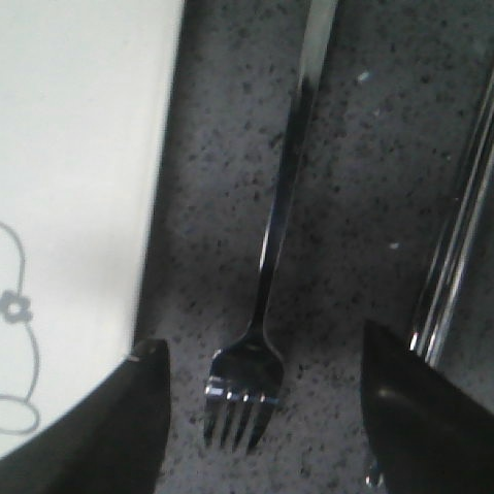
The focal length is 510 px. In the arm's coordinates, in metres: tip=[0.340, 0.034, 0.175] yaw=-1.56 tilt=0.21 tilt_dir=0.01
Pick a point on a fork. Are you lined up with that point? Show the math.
Fork: at (245, 376)
Spot straight below the gripper: (270, 306)
Gap right in the picture ≈ -0.009 m
Gap up in the picture ≈ -0.024 m
Picture right, in the arm's axes = (cos(yaw), sin(yaw)) = (cos(-1.56), sin(-1.56)) = (0.011, -1.000)
Picture up, in the arm's axes = (-sin(yaw), cos(yaw)) = (1.000, 0.011)
Move = gap right × picture right + gap up × picture up = -0.009 × (0.011, -1.000) + (-0.024) × (1.000, 0.011) = (-0.024, 0.009) m
Goal = tip + move = (0.340, 0.034) + (-0.024, 0.009) = (0.316, 0.043) m
Length of the move = √((-0.024)² + 0.009²) = 0.026 m
Lined up (within 0.02 m)? 0.026 ≥ 0.02, so no
